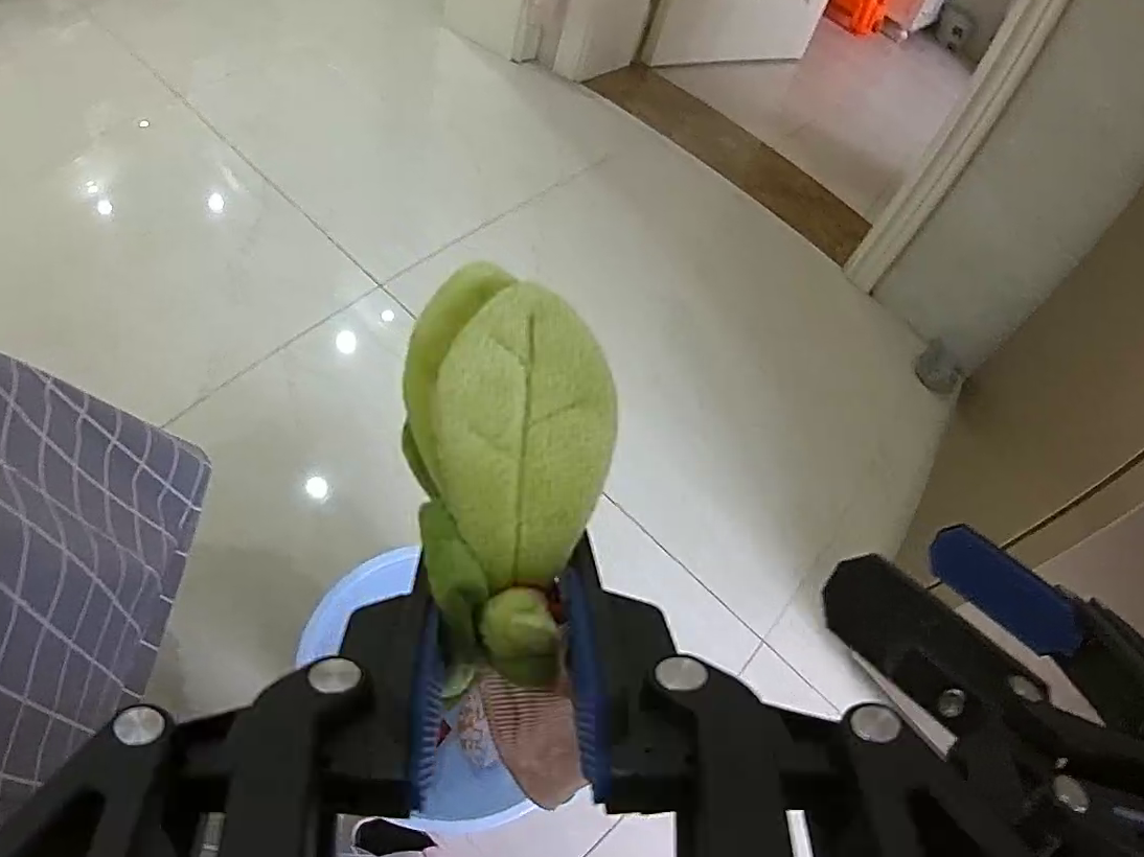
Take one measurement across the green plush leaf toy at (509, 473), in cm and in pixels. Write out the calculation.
True span ≈ 6.7 cm
Endpoints: (509, 275), (509, 678)
Apparent span = 678 − 275 = 403 px
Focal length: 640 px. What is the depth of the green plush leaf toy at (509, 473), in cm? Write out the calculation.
Depth = focal length × true span / apparent span = 640 × 6.7 / 403 = 10.6 cm
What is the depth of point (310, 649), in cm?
47.7
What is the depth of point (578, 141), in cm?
129.9
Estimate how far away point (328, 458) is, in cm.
82.0
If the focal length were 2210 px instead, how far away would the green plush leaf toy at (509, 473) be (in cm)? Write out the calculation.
Depth = focal length × true span / apparent span = 2210 × 6.7 / 403 = 36.7 cm
